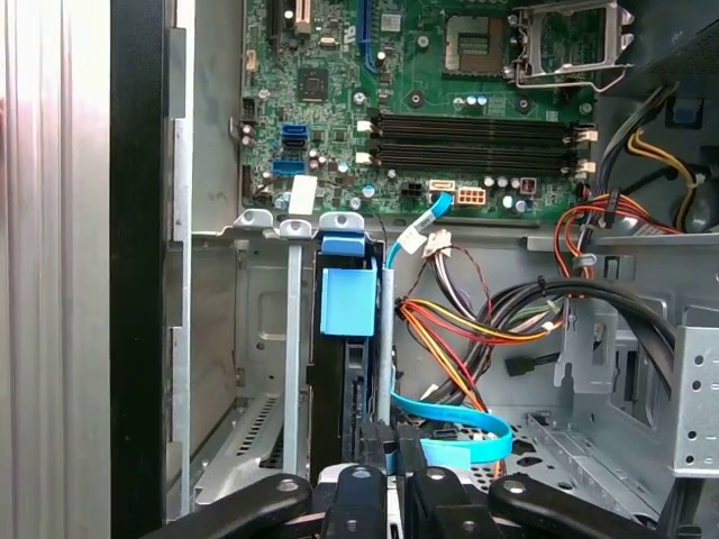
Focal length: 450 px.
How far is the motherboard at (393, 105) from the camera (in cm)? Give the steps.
True span ≈ 23.9 cm
Opposite edges: (243, 100), (592, 113)
Span in the image = sqrt((592 - 243)^2 + (113 - 100)^2) = 349 px
Distance = focal length * true span / span in the image = 450 * 23.9 / 349 = 30.8 cm
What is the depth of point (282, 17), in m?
0.298
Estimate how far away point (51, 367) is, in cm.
33.4
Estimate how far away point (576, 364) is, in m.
0.276
